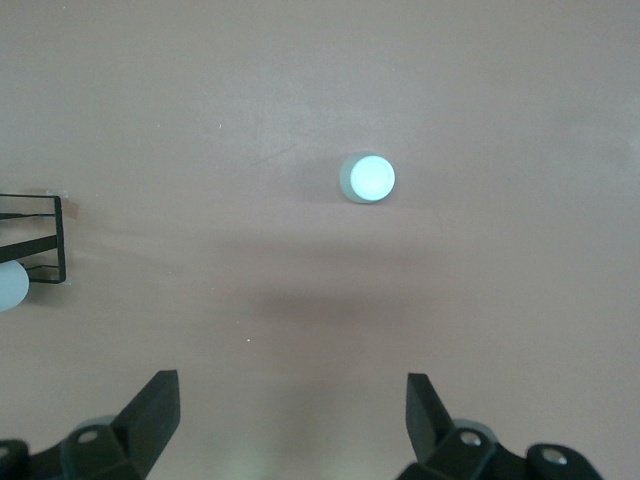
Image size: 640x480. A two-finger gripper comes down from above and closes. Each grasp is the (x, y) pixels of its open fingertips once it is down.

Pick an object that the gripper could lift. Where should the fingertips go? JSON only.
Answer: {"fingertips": [[364, 207], [373, 149]]}

